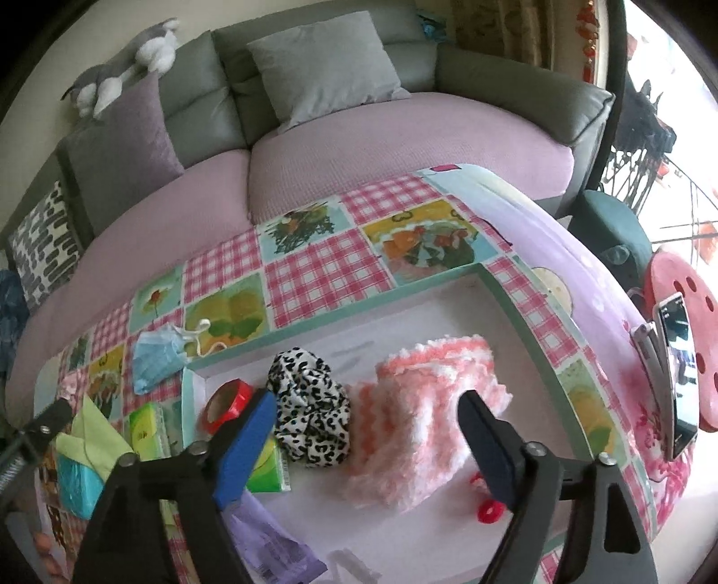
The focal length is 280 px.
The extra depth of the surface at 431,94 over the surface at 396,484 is 530 millimetres.
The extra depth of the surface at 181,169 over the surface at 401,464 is 458 millimetres.
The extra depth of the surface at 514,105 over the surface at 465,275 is 285 millimetres.
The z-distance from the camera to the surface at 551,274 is 234 millimetres.
